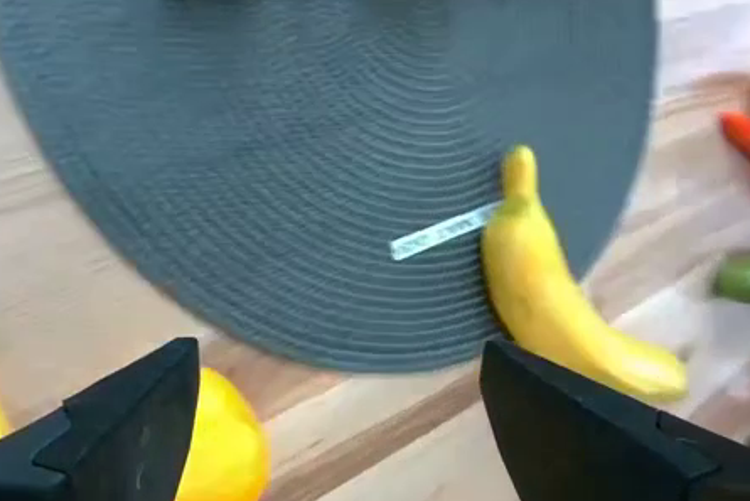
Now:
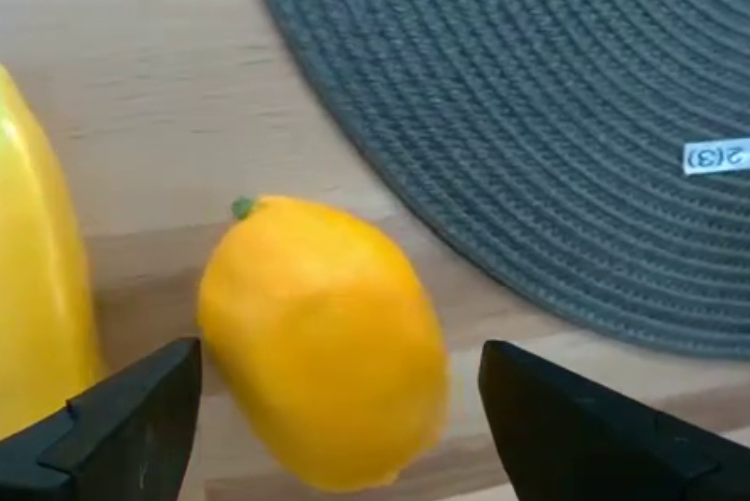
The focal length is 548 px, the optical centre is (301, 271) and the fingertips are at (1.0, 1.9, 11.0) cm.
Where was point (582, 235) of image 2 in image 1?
[342, 316]
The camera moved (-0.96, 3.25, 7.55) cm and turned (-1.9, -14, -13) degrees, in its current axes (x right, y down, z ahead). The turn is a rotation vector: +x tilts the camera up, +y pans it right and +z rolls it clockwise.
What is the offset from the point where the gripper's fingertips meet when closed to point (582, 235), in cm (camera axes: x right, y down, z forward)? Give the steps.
Match in image 1: (342, 316)
Lens distortion: small
With the camera's turn undone = (342, 316) rotated by (1.9, 14, 13) degrees = (471, 324)
Disparity in x = 471 - 582 = -111 px
Pixels from centre = 471 - 301 = 170 px
Depth = (focal length * move right - pixels from centre * move ahead) / disparity = (548 * (-0.96) - 170 * 7.55) / (-111) = (-526.08 - 1283.5) / (-111) = -1809.58 / (-111) = 16.3 cm
Right of the camera = (x - centre x) * depth / focal length = (582 - 301) * 16.3 / 548 = 8.4 cm
Down from the camera = (y - centre y) * depth / focal length = (235 - 271) * 16.3 / 548 = -1.1 cm
Offset = (right, down, depth) - fingertips = (8.4, -1.1, 16.3) - (1.0, 1.9, 11.0) = (7.4, -3.0, 5.3) cm
Between the fingers? no
